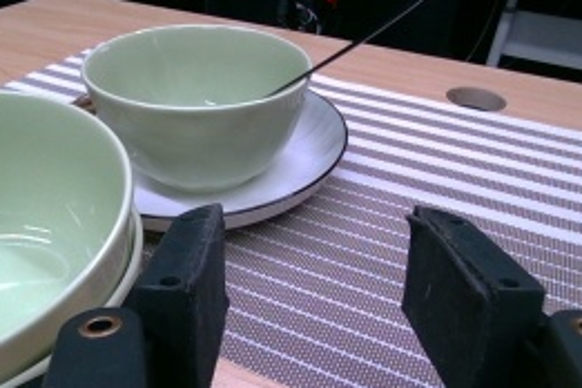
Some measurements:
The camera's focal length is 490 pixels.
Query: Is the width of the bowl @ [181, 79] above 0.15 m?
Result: No.
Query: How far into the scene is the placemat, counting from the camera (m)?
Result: ~0.324 m.
